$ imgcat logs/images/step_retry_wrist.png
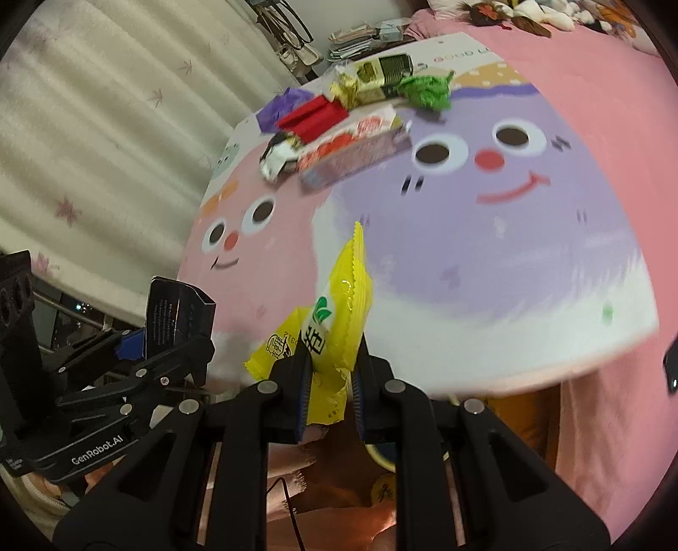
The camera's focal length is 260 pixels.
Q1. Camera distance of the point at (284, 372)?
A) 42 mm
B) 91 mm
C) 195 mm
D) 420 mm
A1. B) 91 mm

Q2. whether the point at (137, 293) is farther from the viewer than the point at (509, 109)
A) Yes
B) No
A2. A) Yes

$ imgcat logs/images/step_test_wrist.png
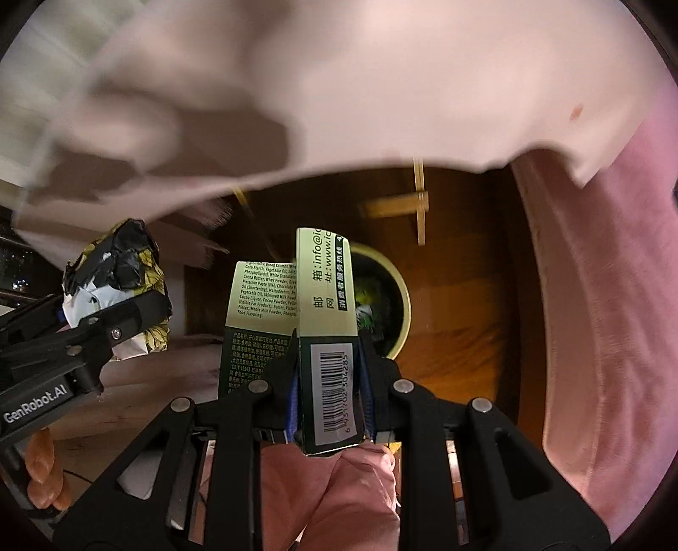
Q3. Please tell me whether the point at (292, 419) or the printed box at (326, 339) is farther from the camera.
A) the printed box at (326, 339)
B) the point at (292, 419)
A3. A) the printed box at (326, 339)

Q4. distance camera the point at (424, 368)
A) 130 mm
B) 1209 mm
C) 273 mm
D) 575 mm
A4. D) 575 mm

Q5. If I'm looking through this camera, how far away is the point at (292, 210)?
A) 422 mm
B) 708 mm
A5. B) 708 mm

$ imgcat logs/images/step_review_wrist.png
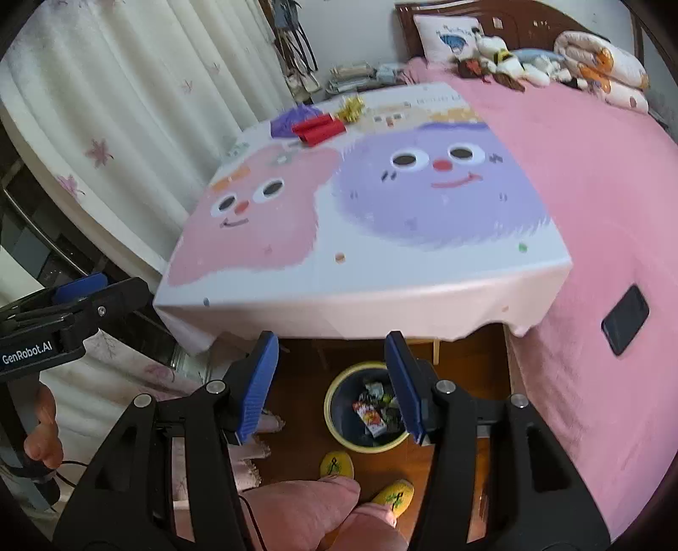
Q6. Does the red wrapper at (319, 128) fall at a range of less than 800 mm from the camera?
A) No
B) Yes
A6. B) Yes

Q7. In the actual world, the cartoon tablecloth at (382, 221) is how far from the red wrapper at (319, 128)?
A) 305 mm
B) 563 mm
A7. A) 305 mm

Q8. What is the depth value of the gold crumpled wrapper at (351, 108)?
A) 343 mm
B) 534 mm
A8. B) 534 mm

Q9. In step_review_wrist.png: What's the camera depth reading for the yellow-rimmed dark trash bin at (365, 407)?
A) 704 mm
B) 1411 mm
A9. A) 704 mm

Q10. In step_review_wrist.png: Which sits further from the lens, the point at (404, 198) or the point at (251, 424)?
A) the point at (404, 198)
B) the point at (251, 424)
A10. A) the point at (404, 198)

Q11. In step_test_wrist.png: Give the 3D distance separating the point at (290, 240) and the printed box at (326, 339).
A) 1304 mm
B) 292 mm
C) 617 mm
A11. C) 617 mm

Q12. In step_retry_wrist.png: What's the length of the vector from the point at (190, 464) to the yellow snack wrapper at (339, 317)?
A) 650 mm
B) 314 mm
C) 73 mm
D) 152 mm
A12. C) 73 mm

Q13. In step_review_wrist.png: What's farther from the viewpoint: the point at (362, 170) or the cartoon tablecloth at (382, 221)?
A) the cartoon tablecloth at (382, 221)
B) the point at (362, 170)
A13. B) the point at (362, 170)

